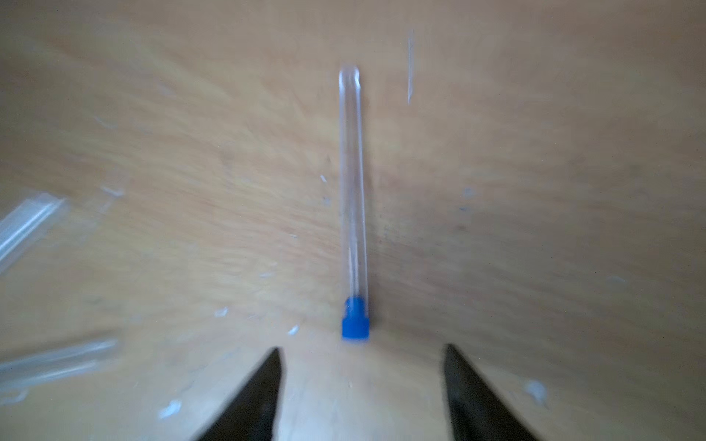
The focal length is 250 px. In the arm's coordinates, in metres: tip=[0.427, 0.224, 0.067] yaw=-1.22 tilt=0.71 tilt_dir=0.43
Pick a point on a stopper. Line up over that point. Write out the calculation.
Stopper: at (355, 319)
Going straight down, the gripper lands at: (364, 337)
Gap right in the image ≈ -0.005 m
Gap up in the image ≈ 0.009 m
Image right, in the arm's axes = (cos(yaw), sin(yaw)) = (cos(-1.22), sin(-1.22)) = (0.344, -0.939)
Image up, in the arm's axes = (-sin(yaw), cos(yaw)) = (0.939, 0.344)
Move = gap right * image right + gap up * image up = -0.005 * (0.344, -0.939) + 0.009 * (0.939, 0.344) = (0.007, 0.008) m
New position = tip + move = (0.427, 0.224) + (0.007, 0.008) = (0.434, 0.232) m
Length of the move = sqrt(0.007^2 + 0.008^2) = 0.011 m
Lined up before the move (within 0.02 m)? 0.011 < 0.02, so yes
